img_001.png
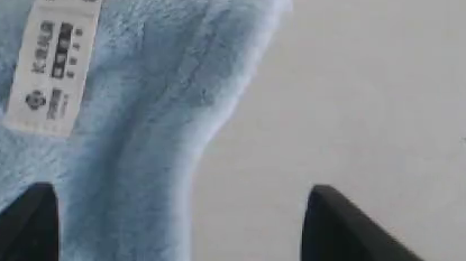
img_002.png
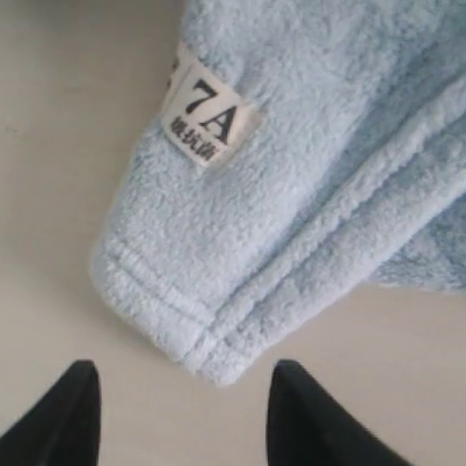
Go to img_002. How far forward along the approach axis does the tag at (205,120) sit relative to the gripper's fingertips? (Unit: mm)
52
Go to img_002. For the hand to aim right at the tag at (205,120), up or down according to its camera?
up
